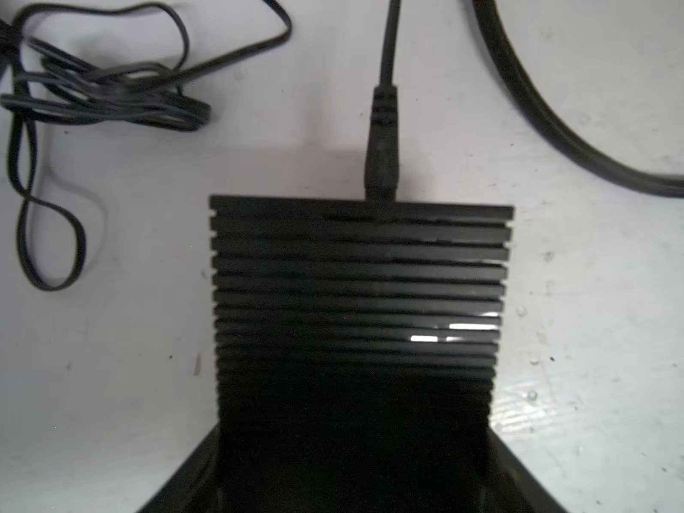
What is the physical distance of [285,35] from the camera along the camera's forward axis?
111mm

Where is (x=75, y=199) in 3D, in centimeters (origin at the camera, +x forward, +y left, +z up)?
(11.6, 10.6, 2.1)

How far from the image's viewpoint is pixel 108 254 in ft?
0.38

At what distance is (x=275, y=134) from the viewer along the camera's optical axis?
0.11 meters

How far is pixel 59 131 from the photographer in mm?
117

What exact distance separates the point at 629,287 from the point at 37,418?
0.23 m

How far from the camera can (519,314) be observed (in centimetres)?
10.6

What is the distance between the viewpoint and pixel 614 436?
0.340 feet

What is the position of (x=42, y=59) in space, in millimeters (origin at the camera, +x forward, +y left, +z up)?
(104, 108, 66)

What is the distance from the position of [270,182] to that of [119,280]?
0.07m

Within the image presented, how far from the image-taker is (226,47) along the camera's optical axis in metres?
0.11

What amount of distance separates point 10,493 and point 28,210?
0.10 metres

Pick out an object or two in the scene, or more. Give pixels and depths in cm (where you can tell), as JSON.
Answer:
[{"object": "black ribbed switch", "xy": [356, 284]}, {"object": "plug", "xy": [381, 155], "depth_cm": 7.0}]

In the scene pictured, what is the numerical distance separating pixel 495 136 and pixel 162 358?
5.91 inches

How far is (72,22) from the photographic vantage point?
0.382ft
